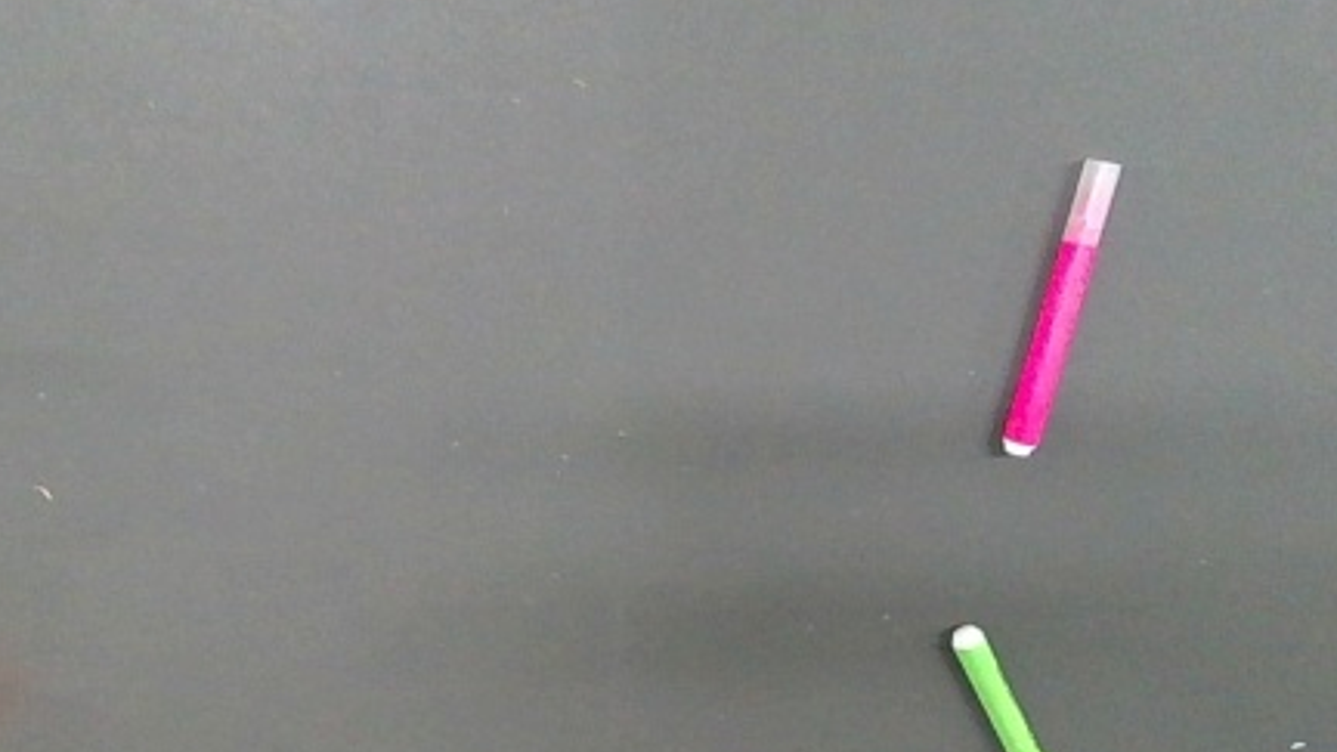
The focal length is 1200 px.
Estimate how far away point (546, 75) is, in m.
0.498
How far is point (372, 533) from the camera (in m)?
0.561
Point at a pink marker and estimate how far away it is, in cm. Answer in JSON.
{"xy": [1056, 323], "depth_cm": 52.7}
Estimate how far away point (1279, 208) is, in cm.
52.2
